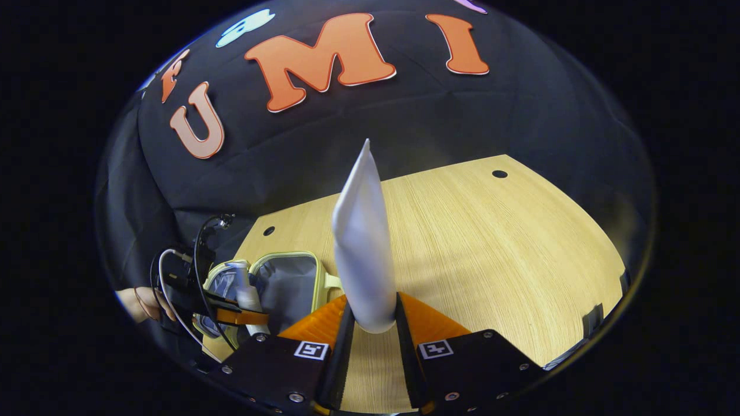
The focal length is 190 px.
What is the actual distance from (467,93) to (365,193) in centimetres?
59.7

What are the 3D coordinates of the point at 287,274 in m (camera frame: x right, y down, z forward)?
(-0.209, 0.190, 0.418)

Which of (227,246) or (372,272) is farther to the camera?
(227,246)

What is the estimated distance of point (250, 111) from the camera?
0.400m

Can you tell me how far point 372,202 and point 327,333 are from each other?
0.283ft

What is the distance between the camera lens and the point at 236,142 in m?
0.464

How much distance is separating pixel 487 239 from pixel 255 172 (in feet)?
2.390

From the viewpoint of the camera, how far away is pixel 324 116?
18.27 inches

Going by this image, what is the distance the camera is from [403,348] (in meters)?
0.067

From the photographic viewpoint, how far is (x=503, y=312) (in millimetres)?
215

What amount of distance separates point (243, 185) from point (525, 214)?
35.91 inches

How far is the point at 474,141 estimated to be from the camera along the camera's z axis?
55.9 cm

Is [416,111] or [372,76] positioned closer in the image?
[372,76]

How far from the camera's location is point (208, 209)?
0.635 m

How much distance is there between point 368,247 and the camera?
0.087 m

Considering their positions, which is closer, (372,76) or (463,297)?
(463,297)

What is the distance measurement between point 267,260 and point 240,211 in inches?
16.38

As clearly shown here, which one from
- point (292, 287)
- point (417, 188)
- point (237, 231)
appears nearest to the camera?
point (292, 287)

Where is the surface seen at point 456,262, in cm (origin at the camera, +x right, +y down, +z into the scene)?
(17.7, 12.6, 34.3)

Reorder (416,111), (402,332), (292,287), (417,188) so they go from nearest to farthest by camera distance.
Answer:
1. (402,332)
2. (292,287)
3. (416,111)
4. (417,188)

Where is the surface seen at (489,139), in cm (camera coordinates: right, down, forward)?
(43.5, -28.8, 55.2)

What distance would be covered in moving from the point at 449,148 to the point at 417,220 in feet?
1.051

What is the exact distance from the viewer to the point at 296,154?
0.546m
